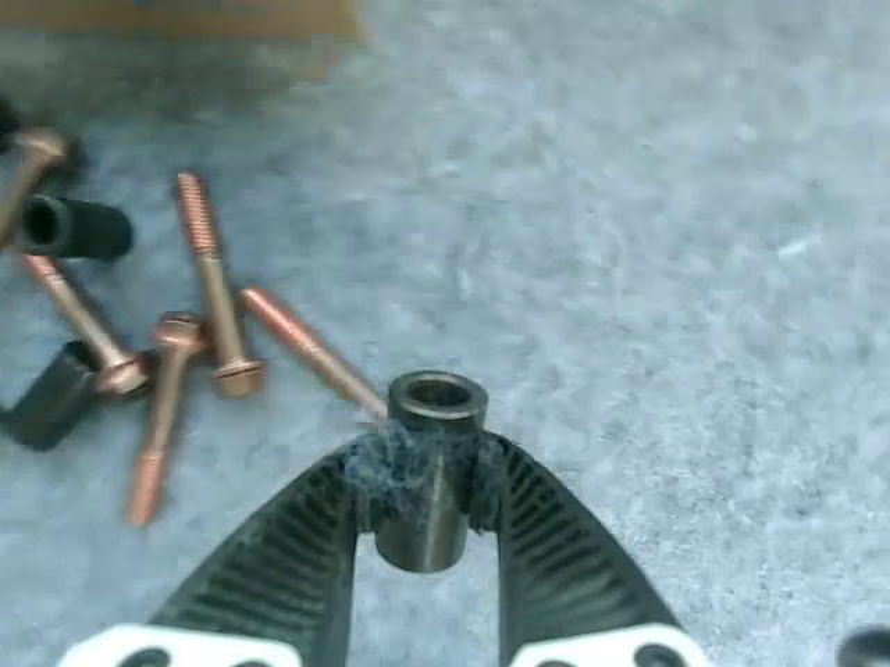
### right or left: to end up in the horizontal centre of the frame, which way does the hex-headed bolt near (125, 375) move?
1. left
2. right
2

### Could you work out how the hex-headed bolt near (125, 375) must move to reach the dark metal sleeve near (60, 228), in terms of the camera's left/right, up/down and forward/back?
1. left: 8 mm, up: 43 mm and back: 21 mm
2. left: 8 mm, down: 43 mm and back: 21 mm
1

